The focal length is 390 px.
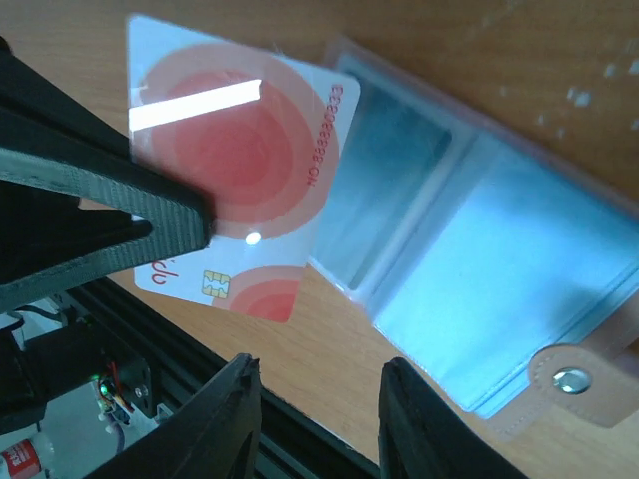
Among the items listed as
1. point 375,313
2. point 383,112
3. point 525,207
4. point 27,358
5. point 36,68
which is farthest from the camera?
point 36,68

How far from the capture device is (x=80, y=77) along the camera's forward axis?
324mm

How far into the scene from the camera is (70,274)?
113 mm

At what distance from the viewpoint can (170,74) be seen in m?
0.093

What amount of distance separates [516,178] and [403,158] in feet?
0.140

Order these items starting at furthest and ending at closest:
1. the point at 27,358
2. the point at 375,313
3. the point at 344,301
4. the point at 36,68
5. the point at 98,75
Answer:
the point at 36,68
the point at 27,358
the point at 98,75
the point at 344,301
the point at 375,313

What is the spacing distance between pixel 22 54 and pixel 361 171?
413 mm

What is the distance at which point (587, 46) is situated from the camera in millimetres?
122

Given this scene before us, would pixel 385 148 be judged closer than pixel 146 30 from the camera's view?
No

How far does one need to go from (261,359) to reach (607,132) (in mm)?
218

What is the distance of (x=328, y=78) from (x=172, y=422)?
3.01 inches

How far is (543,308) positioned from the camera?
139 mm

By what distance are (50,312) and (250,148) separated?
1.692 feet

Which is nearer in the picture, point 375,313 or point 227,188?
point 227,188

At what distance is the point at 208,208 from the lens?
0.370ft

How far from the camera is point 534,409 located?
155 millimetres

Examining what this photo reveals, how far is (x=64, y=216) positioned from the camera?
0.434 feet

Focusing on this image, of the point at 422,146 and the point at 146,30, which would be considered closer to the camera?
the point at 146,30

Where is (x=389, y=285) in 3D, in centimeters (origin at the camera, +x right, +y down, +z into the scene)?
(3.1, 2.0, 17.5)

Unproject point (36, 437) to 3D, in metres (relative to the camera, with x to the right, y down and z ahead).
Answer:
(-0.480, 0.335, 0.656)

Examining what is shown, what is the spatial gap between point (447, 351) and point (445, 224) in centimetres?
5.5

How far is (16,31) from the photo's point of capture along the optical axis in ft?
1.252

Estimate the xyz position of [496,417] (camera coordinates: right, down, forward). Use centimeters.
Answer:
(7.6, 7.6, 16.6)
